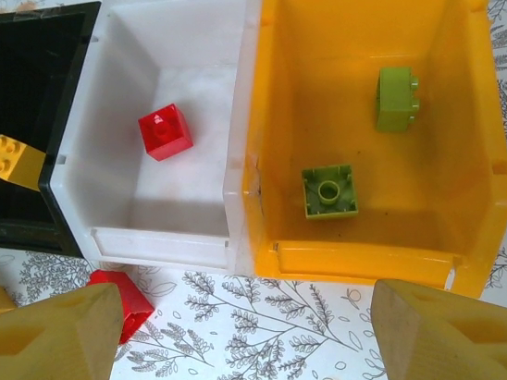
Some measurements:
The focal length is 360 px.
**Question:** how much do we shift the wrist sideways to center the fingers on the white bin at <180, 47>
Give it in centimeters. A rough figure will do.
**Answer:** left 5 centimeters

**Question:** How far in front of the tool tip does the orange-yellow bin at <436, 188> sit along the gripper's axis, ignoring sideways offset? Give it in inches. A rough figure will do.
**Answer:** 5 inches

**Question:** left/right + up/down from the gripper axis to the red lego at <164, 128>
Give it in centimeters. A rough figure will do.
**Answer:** left 6 centimeters, down 2 centimeters

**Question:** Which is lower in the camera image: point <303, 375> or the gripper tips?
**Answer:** point <303, 375>

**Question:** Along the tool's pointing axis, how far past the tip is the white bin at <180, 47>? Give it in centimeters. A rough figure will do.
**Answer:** 23 centimeters

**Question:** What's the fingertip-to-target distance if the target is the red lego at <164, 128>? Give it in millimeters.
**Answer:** 202 millimeters

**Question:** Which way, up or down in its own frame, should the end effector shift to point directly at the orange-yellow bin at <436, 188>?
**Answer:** down

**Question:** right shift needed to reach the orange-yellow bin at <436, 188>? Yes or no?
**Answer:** yes

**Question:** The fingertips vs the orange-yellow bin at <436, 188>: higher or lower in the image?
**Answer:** lower

